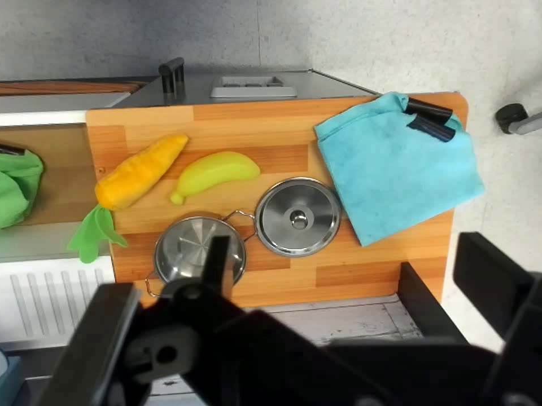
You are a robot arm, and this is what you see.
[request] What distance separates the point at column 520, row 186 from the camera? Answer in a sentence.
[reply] It's about 1047 mm away.
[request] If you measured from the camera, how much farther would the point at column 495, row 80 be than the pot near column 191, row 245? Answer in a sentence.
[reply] That's about 492 mm.
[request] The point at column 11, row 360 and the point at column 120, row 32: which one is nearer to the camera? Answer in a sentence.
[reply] The point at column 11, row 360 is nearer.
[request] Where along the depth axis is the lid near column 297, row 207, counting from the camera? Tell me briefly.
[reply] Close to 460 mm.
